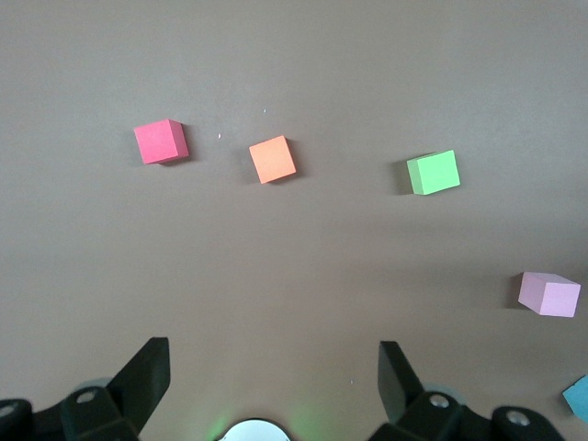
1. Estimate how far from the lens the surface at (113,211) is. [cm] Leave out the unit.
65.4
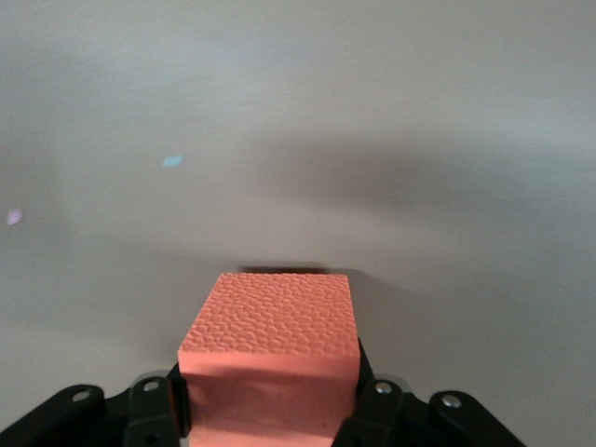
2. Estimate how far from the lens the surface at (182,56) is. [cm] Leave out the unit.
15.9
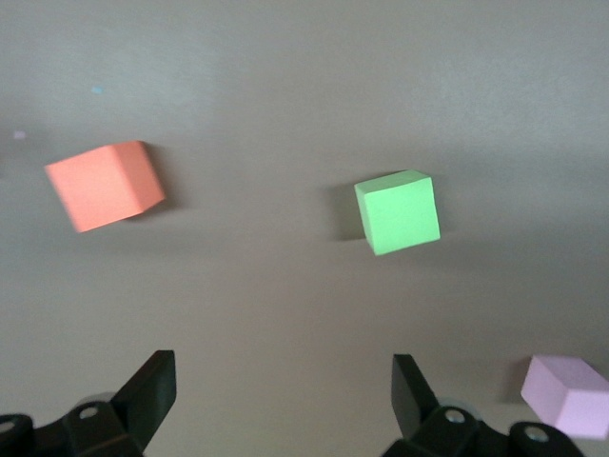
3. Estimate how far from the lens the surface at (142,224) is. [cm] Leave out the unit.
38.7
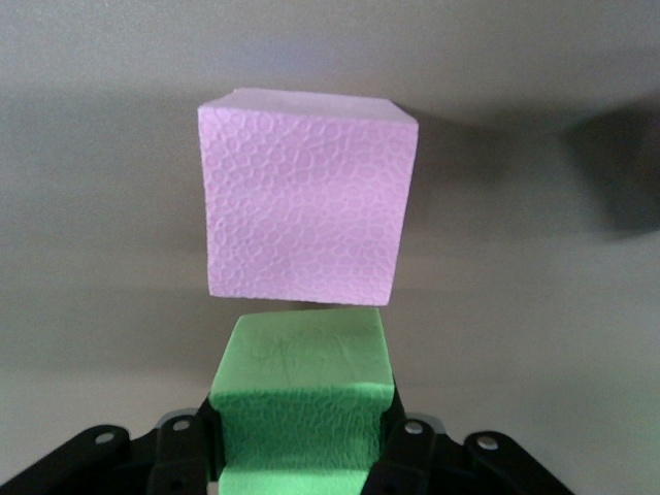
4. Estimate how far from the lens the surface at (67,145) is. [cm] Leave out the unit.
16.6
